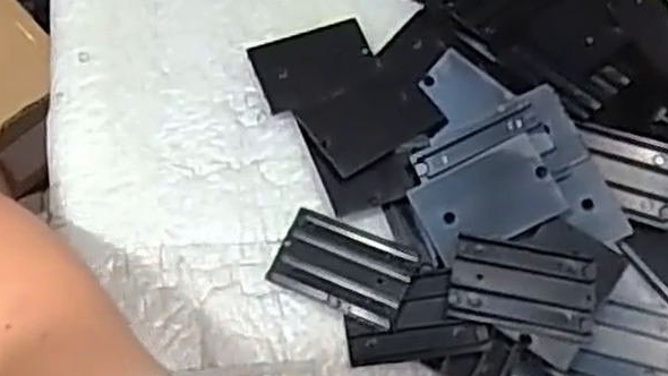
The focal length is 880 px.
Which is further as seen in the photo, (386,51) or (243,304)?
(386,51)

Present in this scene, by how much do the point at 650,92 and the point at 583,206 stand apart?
0.226 feet

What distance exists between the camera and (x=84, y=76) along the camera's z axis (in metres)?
0.396

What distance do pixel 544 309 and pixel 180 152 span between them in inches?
6.45

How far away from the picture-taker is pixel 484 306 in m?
0.362

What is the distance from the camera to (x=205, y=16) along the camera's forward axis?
41.7 cm

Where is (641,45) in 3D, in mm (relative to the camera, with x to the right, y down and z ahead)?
(139, -65, 419)

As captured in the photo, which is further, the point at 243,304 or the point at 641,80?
the point at 641,80

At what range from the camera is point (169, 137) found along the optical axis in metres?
0.388

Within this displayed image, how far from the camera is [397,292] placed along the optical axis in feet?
1.210

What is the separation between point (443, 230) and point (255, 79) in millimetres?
109

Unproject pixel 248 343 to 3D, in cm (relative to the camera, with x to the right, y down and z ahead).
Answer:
(-3.6, 6.3, 36.4)

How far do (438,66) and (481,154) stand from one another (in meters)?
0.049

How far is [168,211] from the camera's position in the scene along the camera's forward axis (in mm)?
376

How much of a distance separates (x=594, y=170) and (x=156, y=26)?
0.674 ft

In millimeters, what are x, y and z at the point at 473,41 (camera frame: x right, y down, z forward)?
(63, -67, 409)

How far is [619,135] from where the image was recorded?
1.313 ft

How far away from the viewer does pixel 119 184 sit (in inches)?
14.78

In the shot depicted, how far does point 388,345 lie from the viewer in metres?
0.362

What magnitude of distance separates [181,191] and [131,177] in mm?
23
